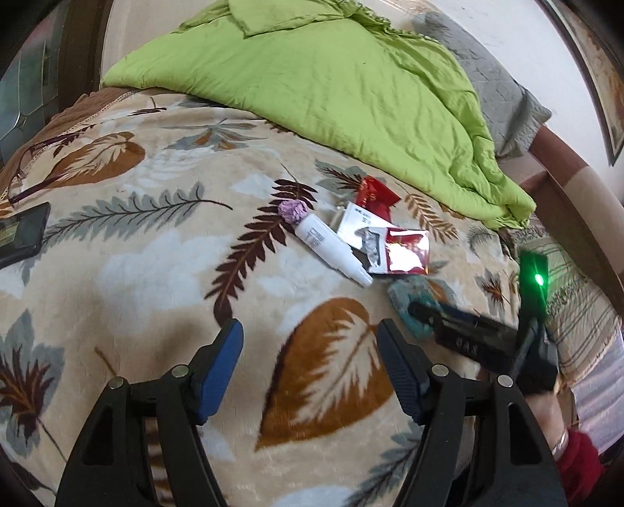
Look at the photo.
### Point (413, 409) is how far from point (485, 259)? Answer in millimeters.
568 millimetres.

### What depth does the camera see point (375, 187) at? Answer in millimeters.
302 millimetres.

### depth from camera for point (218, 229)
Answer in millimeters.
219 millimetres.

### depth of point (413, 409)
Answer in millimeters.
62 millimetres.

